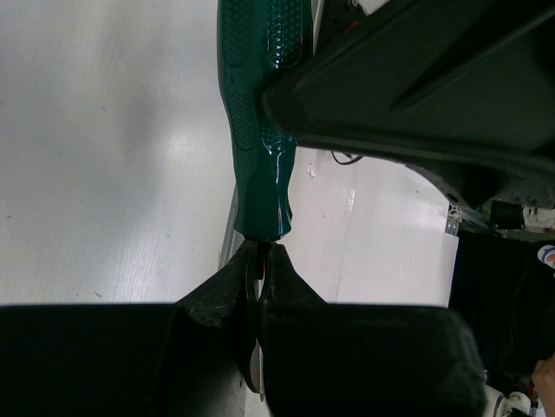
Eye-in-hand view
### How far does pixel x=143, y=184 lie from the point of view of this shot? Report lengths in cm.
28.8 cm

### What's the depth of pixel x=75, y=104 in this frame? Report lengths in cm.
24.9 cm

### Need depth of pixel x=452, y=72 from the camera. Report lengths in cm.
8.9 cm

### Find the distance between pixel x=362, y=27 and the camera. Report lengths in cm.
8.8 cm

### How far from the camera would you say pixel x=440, y=153 is? Report lengths in cm.
9.7 cm

### what is distance of pixel x=348, y=138 to the camera
Report lengths in cm.
9.8 cm

### How far away does pixel x=509, y=340 sit from the point where this was shot? Report lengths in cm.
79.3 cm

### Pixel x=452, y=72 from pixel x=348, y=138, distance? Report lengths in cm.
3.1 cm

